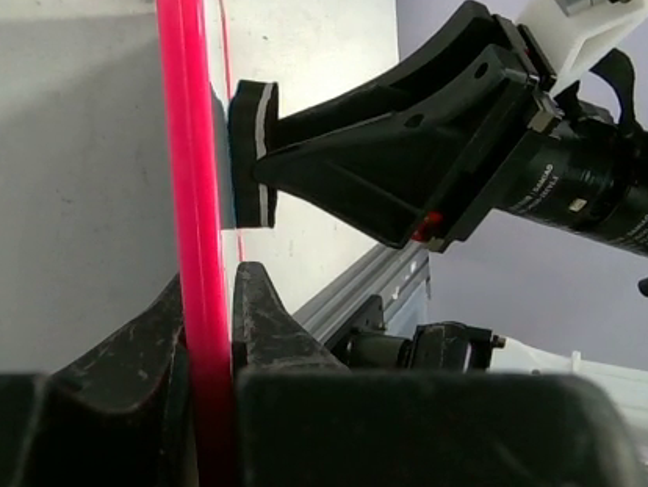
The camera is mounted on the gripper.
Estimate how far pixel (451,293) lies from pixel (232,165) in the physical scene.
The straight-line distance between pixel (232,165) and pixel (451,293) is 0.655 meters.

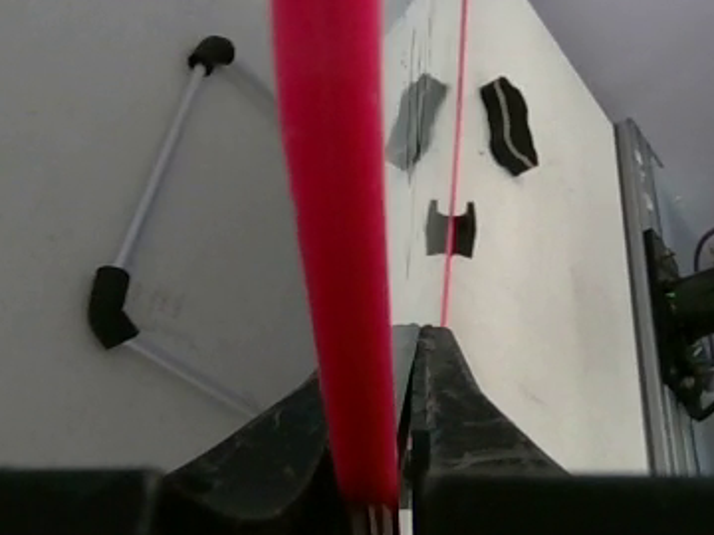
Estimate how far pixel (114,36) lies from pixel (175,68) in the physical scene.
The straight-line distance between pixel (175,68) and pixel (114,36) is 0.028 meters.

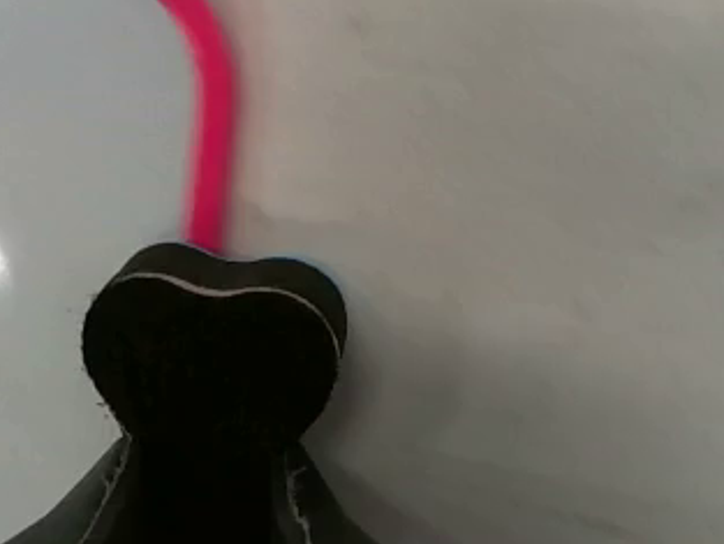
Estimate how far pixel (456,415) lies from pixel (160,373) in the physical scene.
The straight-line distance between pixel (160,373) and pixel (456,415) is 0.049 meters.

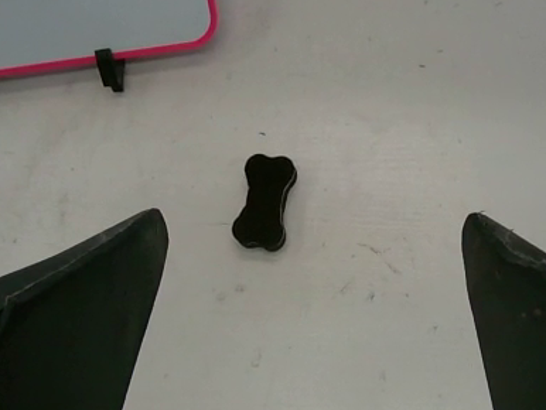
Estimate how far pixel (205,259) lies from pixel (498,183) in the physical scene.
The straight-line distance between pixel (498,183) and pixel (205,259) is 0.237 meters.

